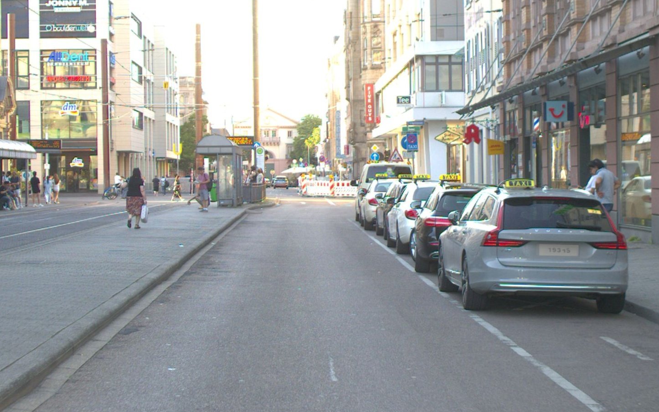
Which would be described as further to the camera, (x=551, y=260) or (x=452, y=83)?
(x=452, y=83)

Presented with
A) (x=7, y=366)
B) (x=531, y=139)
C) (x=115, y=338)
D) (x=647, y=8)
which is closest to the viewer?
(x=7, y=366)

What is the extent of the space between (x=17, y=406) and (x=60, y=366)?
70.0 inches

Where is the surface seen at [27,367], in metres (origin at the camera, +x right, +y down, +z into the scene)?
(-2.19, 1.16, 11.31)

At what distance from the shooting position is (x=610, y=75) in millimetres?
35337

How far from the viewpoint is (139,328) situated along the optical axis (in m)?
15.8

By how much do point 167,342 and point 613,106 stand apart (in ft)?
74.4

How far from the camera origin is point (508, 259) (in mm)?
17613

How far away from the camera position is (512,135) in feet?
177

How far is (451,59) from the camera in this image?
257 feet

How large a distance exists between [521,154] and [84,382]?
130 ft

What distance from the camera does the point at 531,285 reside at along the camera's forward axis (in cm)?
1750

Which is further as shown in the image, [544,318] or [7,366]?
[544,318]

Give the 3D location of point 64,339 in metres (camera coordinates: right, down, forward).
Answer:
(-2.26, 1.13, 13.33)

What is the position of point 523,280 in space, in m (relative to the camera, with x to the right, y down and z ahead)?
(2.17, 0.83, 17.52)

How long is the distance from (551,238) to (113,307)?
4923 mm

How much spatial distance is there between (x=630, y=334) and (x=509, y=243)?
6.55 feet

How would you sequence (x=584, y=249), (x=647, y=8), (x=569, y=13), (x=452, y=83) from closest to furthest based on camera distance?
(x=584, y=249), (x=647, y=8), (x=569, y=13), (x=452, y=83)

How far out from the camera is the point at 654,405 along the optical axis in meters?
11.0

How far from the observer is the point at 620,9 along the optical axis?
34.6 m

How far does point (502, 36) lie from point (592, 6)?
58.0 ft

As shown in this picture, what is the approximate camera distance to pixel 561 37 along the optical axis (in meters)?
41.9

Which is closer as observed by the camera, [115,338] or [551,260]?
[115,338]
